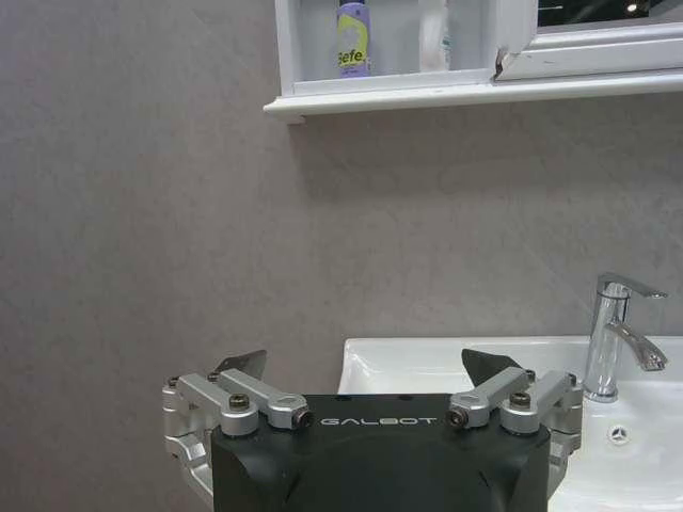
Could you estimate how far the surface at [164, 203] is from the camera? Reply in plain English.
The camera sees the surface at [164, 203] at a depth of 72.1 centimetres.
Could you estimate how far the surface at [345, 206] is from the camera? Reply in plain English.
The camera sees the surface at [345, 206] at a depth of 68.6 centimetres.
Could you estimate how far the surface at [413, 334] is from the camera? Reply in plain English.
The camera sees the surface at [413, 334] at a depth of 72.1 centimetres.
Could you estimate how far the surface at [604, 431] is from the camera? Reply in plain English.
The camera sees the surface at [604, 431] at a depth of 58.9 centimetres.
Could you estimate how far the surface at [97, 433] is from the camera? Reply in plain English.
The camera sees the surface at [97, 433] at a depth of 84.4 centimetres.
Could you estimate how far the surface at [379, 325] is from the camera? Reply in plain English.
The camera sees the surface at [379, 325] at a depth of 72.6 centimetres.
